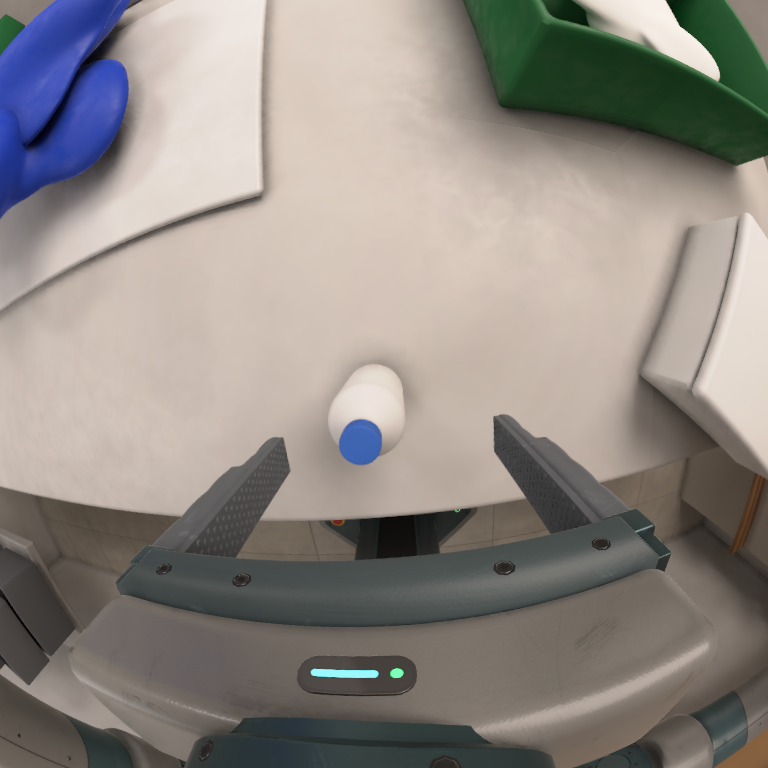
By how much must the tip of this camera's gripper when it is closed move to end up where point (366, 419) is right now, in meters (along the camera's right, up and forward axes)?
(-0.018, 0.007, 0.086)

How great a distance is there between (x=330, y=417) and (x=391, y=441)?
0.062m

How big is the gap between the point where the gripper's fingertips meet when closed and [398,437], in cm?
11.7

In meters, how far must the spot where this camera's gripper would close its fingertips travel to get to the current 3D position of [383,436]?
0.097

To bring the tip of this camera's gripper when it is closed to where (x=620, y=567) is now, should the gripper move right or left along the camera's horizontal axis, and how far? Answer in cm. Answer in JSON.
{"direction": "right", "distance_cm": 4.6}

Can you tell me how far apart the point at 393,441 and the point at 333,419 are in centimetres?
6.0

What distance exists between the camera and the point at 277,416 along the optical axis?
47.4 centimetres

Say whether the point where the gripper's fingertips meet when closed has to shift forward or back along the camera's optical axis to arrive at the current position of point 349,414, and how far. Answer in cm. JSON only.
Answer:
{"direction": "forward", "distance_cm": 9.5}

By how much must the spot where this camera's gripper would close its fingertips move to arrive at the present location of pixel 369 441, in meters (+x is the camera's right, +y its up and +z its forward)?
(-0.014, -0.007, 0.061)

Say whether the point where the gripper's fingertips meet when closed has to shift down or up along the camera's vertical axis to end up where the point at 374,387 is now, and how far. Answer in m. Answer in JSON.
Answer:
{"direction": "up", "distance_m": 0.034}

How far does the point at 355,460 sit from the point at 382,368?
0.176 metres

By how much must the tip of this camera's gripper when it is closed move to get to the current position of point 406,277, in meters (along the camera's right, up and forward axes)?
(0.026, 0.176, 0.227)

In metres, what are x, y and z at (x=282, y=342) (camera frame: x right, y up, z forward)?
(-0.139, 0.057, 0.453)

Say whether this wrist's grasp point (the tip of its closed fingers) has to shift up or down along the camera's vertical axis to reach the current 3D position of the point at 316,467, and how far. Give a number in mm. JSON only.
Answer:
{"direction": "down", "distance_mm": 85}

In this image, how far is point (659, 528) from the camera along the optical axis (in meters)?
1.368

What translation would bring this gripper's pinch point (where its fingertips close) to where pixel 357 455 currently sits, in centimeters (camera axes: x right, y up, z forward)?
(-2.4, -1.9, 6.3)

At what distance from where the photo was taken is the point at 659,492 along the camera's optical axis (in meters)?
1.322

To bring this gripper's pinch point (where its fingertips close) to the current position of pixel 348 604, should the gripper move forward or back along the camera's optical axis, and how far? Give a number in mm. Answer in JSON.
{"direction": "back", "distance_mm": 147}

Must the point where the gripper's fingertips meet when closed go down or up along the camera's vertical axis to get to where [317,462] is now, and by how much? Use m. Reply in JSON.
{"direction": "down", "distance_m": 0.077}

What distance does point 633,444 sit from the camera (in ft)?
1.532
